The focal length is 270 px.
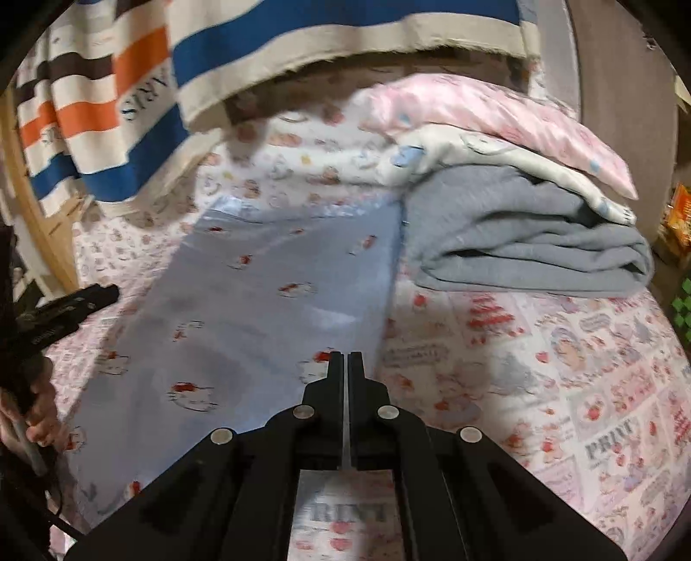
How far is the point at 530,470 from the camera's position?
0.310 feet

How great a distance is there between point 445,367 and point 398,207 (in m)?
0.185

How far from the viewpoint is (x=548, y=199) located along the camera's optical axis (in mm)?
155

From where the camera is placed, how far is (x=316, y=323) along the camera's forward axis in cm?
20.5

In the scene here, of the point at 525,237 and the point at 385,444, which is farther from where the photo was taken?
the point at 525,237

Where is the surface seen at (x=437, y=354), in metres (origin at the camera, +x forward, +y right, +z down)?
(0.167, 0.061, 0.043)

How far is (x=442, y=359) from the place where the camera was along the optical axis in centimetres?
16.3

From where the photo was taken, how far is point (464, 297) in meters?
0.196

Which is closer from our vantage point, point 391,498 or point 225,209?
point 391,498

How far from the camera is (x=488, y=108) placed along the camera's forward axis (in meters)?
0.153

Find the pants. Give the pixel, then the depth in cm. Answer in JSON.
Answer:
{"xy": [242, 328], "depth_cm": 19.3}

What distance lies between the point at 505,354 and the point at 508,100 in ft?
0.673

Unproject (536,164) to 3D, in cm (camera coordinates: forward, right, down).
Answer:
(15.3, 15.2, -10.2)

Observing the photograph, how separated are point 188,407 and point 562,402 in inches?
9.55

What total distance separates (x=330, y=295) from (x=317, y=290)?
0.54 inches

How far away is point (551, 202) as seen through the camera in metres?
0.155

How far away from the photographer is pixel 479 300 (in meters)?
0.191

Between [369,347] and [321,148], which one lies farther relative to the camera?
[321,148]
